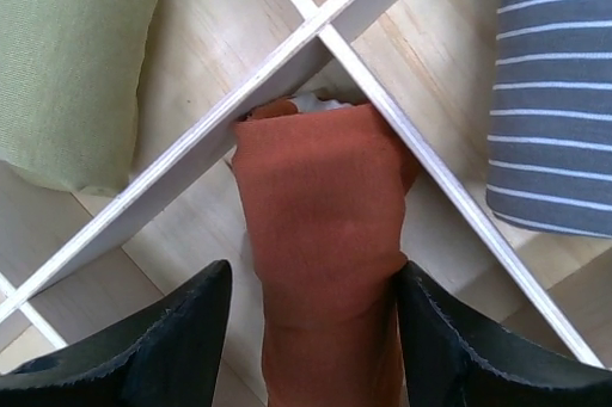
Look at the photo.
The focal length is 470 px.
Suppose the right side of the image were blacked out. Would the green roll seen at column 59, row 31 be hidden?

No.

If the green roll seen at column 59, row 31 tows the grey striped roll seen at column 607, row 79 behind it, which way is the pair heading in the image, right or left?

Left.

Interpolating halfway from the rust-orange underwear seen at column 322, row 258 toward the grey striped roll seen at column 607, row 79, is the new point to the left or right of where you started?

Right.

